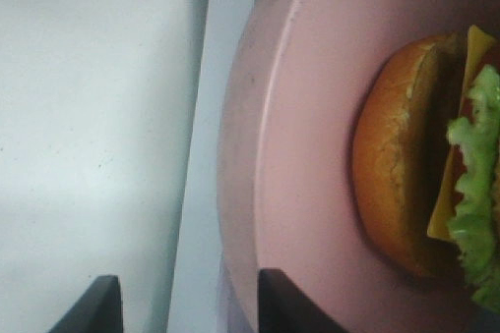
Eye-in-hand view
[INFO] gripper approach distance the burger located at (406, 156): 8.8 cm
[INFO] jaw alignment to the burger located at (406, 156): 9.2 cm to the right and 0.9 cm up
